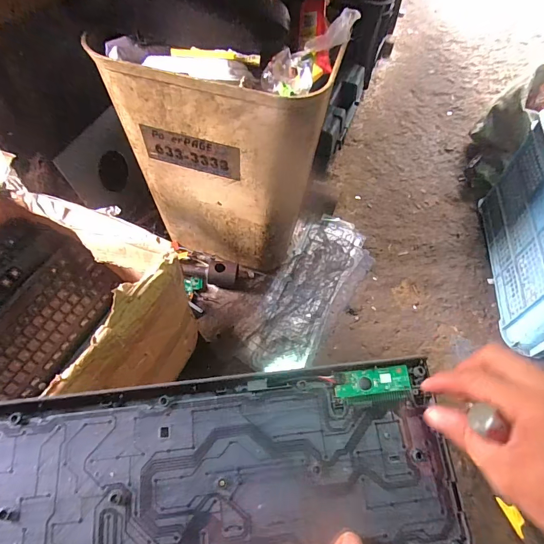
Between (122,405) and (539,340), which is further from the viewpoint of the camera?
(539,340)

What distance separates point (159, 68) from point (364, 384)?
476 mm

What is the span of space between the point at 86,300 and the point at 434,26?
1.654m

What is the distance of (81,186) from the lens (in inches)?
32.89

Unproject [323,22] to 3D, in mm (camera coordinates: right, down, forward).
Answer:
(81, -391, 583)

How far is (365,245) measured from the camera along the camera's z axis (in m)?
0.998

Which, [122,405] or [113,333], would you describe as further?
[113,333]

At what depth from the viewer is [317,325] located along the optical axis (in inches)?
34.28

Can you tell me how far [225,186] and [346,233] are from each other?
0.442 m

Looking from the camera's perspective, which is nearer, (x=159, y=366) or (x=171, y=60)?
(x=171, y=60)

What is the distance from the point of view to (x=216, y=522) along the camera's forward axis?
0.270m

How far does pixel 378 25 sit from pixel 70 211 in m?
1.056

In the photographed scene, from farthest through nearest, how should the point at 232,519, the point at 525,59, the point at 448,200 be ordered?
the point at 525,59 → the point at 448,200 → the point at 232,519

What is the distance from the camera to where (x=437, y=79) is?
4.579 feet

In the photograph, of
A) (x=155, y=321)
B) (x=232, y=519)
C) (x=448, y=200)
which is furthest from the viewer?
(x=448, y=200)

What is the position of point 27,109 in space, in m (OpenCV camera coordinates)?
(-0.442, -0.293, 0.671)

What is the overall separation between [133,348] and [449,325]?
0.727m

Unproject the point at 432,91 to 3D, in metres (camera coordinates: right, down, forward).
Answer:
(0.584, -0.656, 1.353)

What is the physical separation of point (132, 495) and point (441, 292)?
2.843 feet

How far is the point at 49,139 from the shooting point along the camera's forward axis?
2.419 feet

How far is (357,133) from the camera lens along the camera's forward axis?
1205 mm

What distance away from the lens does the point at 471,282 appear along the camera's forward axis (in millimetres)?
965

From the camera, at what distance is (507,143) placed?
1041mm
